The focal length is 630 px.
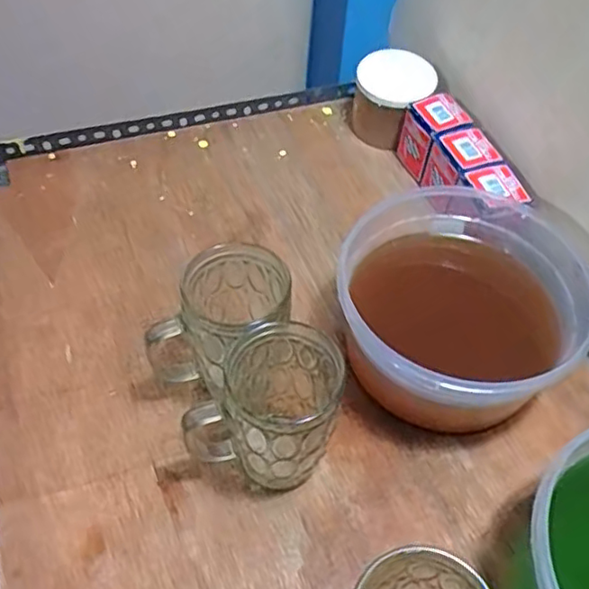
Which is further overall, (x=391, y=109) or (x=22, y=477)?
(x=391, y=109)

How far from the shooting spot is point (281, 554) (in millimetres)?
446

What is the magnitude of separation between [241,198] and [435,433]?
12.52 inches

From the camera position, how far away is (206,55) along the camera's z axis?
0.882 metres

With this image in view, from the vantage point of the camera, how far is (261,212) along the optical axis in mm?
661

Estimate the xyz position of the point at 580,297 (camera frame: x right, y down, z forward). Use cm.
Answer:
(22.0, 0.2, 48.1)

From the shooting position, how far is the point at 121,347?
547 mm

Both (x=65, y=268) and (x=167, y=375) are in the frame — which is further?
(x=65, y=268)

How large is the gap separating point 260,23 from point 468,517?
0.697 m

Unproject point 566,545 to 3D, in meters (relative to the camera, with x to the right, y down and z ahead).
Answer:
(0.185, 0.170, 0.425)

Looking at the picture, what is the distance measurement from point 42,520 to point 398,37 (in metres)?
0.660

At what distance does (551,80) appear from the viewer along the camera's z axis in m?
0.564

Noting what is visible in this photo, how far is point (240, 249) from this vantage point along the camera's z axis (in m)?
0.461

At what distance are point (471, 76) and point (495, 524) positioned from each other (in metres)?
0.447

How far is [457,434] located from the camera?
20.00 inches

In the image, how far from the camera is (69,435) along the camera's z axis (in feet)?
1.638

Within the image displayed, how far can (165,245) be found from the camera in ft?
2.072

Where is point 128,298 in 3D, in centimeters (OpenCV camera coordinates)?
(-15.1, 0.4, 56.8)

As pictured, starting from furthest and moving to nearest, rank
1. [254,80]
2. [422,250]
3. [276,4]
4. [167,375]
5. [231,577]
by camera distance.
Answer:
[254,80], [276,4], [422,250], [167,375], [231,577]

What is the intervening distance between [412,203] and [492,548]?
276 millimetres

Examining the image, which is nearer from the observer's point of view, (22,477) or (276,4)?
(22,477)

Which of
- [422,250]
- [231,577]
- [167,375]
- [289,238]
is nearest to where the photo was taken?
[231,577]

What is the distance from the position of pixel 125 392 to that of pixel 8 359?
108mm
